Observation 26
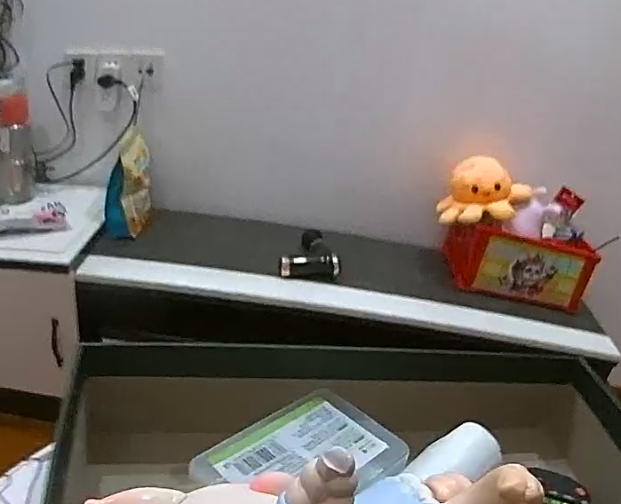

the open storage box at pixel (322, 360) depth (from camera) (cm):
26.0
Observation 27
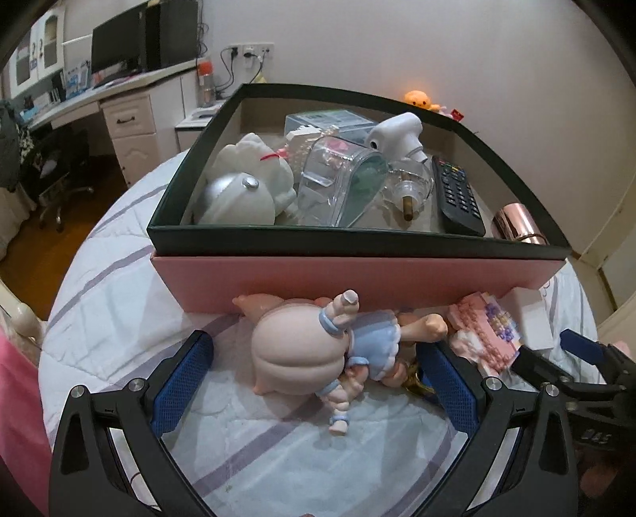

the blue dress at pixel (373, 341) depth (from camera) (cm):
9.6
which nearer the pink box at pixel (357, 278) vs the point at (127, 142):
pink box at pixel (357, 278)
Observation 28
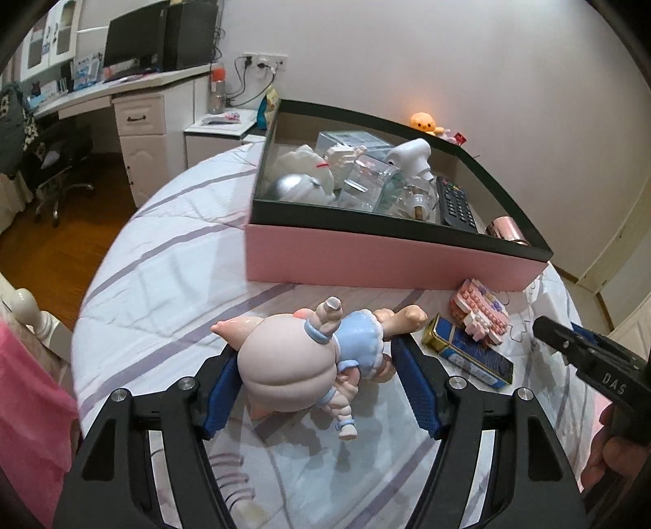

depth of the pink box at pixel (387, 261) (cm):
14.8
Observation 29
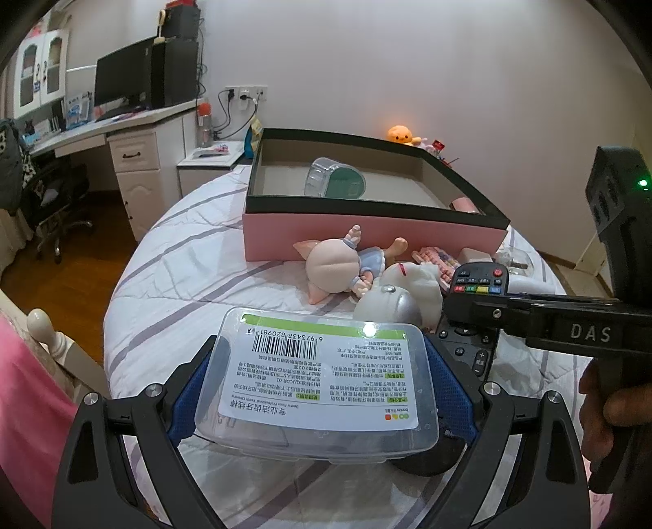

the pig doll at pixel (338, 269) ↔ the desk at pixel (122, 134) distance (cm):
119.4
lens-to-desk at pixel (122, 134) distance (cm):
72.9
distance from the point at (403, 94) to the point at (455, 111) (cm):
34.3
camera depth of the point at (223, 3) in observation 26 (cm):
114.7
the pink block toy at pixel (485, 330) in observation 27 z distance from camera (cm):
9.9
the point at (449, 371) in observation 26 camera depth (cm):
27.8
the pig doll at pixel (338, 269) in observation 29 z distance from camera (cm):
17.3
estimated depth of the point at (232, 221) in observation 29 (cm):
23.8
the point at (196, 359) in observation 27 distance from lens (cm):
8.8
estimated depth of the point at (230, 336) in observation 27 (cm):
10.9
